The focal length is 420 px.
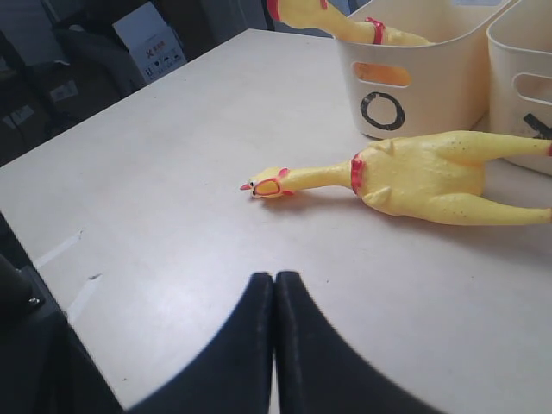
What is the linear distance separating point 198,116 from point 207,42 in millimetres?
1375

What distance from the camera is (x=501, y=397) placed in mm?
307

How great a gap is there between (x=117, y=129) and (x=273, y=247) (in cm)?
52.3

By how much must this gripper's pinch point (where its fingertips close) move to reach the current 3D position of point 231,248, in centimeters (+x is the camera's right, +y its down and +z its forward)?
(-5.0, 3.8, 38.0)

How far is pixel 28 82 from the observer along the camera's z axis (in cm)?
176.2

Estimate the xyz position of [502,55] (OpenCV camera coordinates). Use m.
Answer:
(0.216, -0.127, 0.407)

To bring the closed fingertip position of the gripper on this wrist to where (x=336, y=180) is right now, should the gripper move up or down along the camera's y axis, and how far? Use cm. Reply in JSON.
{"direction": "up", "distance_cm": 4.2}

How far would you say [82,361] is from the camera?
1.452 feet

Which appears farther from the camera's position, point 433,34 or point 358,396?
point 433,34

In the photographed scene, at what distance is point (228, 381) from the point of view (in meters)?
0.067

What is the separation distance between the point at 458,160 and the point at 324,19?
0.687ft

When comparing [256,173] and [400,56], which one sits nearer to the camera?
[400,56]

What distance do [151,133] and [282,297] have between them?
0.754 meters

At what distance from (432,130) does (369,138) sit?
99 millimetres

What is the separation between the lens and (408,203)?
17.12 inches

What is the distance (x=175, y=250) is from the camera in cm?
52.5

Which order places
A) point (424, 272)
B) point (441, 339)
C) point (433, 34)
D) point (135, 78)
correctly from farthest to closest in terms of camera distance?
1. point (135, 78)
2. point (433, 34)
3. point (424, 272)
4. point (441, 339)

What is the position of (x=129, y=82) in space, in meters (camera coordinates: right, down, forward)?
(-0.627, -0.463, 1.850)

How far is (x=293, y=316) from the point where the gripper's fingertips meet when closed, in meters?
0.031

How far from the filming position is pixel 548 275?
36.9 cm

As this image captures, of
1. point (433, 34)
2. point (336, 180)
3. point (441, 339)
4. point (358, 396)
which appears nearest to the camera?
point (358, 396)

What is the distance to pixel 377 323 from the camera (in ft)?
1.236

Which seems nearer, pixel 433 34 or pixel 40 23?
pixel 433 34

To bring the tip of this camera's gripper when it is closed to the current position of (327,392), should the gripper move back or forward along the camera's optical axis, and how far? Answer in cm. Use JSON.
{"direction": "back", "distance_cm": 5.6}

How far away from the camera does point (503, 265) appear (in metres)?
0.389

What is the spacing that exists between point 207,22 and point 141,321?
6.098 ft

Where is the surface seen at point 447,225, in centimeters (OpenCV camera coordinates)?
(17.8, 3.7, 44.1)
